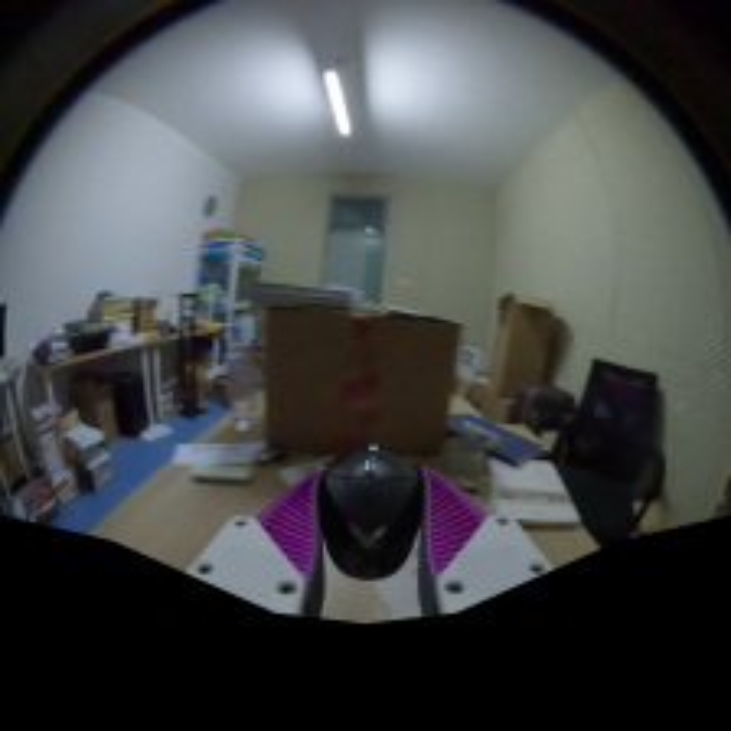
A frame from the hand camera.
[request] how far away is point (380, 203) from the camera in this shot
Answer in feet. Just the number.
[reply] 12.0
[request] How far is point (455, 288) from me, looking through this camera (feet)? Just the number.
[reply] 12.5
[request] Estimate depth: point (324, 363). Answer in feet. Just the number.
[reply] 1.9
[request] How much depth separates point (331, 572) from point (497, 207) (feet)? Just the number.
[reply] 10.4
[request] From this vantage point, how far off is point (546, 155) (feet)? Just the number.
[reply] 5.9
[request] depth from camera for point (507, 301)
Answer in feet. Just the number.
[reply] 7.0
